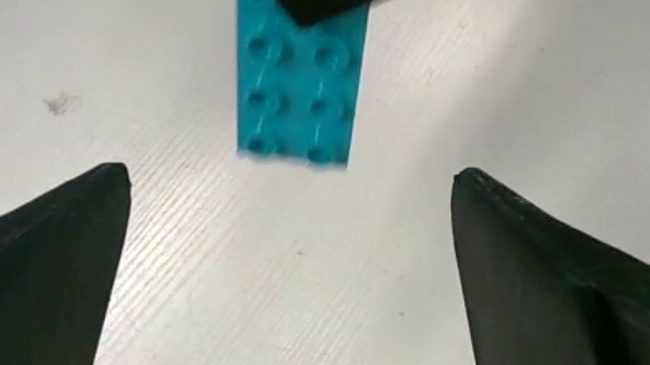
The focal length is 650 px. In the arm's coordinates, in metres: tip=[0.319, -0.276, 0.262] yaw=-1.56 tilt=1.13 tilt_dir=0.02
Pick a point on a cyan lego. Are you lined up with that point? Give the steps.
Cyan lego: pixel (295, 73)
Where the gripper would land if it went straight down: (307, 236)
Offset right in the picture ≈ 0.002 m
Offset up in the picture ≈ 0.024 m
Picture right, in the arm's axes = (cos(yaw), sin(yaw)) = (cos(-1.56), sin(-1.56)) = (0.011, -1.000)
Picture up, in the arm's axes = (-sin(yaw), cos(yaw)) = (1.000, 0.011)
Move = offset right × picture right + offset up × picture up = 0.002 × (0.011, -1.000) + 0.024 × (1.000, 0.011) = (0.024, -0.002) m
Target = tip + move = (0.319, -0.276) + (0.024, -0.002) = (0.343, -0.278) m
Length of the move = √(0.024² + (-0.002)²) = 0.024 m
Lined up (within 0.02 m)? 0.024 ≥ 0.02, so no
